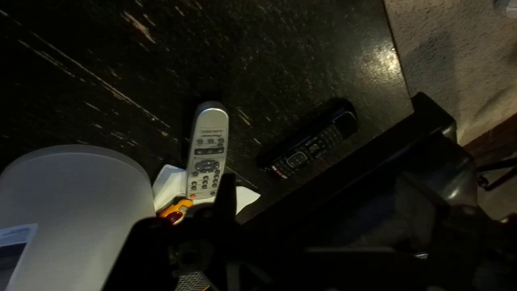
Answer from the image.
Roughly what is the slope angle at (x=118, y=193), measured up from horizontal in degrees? About 90 deg
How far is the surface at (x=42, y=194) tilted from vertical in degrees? About 8 deg
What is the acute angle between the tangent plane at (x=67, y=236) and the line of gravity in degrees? About 7 deg
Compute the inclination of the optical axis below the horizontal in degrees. About 42 deg
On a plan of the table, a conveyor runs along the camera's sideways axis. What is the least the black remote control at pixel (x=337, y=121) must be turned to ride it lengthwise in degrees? About 35 deg
